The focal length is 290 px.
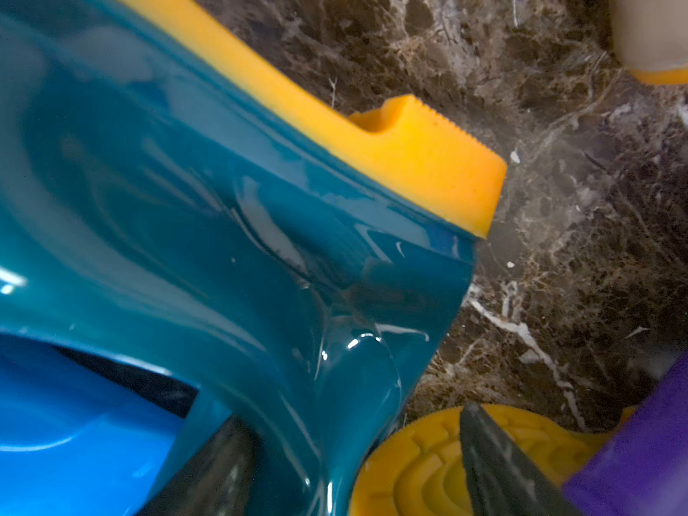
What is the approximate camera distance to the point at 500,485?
0.215 ft

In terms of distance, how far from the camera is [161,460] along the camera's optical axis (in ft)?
0.423

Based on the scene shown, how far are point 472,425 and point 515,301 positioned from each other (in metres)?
0.107

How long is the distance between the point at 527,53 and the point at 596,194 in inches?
3.40

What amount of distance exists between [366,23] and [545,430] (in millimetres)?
214

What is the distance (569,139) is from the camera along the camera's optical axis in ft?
0.526

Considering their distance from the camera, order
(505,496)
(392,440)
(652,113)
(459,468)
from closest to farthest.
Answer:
(505,496) → (459,468) → (392,440) → (652,113)

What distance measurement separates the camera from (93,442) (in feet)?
0.394

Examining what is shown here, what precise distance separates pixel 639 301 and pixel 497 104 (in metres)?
0.150

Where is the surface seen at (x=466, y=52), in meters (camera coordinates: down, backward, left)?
(-0.102, -0.150, -0.065)

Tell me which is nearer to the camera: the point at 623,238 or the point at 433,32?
the point at 433,32

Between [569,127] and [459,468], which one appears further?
[569,127]

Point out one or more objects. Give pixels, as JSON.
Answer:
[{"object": "teal boot", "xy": [171, 201]}]

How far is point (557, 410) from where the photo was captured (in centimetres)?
17.7

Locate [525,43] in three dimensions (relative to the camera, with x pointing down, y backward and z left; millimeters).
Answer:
(-109, -152, -99)

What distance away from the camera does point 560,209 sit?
0.538 feet

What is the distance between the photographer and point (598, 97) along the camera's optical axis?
16.0 cm

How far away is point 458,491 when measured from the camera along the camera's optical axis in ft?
0.371
